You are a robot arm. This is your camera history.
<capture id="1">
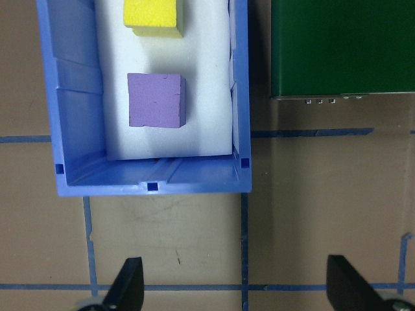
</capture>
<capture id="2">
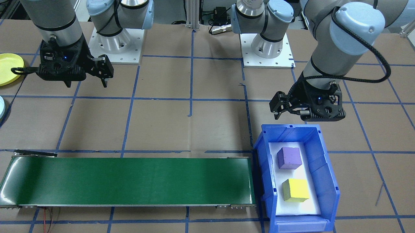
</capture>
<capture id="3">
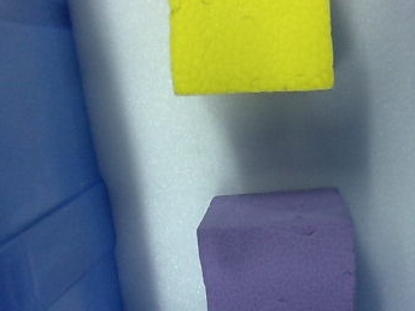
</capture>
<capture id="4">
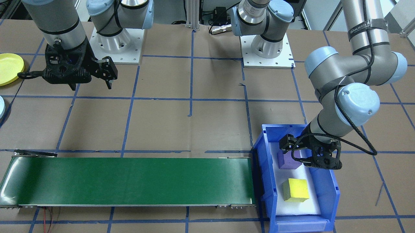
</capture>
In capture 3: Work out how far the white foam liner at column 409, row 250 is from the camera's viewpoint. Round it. About 26 cm.
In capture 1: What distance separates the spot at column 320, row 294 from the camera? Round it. About 42 cm.
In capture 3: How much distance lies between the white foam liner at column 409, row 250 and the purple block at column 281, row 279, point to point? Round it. About 9 cm.
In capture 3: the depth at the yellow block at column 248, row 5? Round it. About 20 cm.
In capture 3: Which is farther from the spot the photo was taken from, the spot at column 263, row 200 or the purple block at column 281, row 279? The spot at column 263, row 200.
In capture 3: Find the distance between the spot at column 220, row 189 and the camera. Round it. About 27 cm.
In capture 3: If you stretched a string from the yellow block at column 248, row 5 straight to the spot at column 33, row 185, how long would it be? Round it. About 10 cm.
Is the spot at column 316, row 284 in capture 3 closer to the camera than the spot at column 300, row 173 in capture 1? Yes.
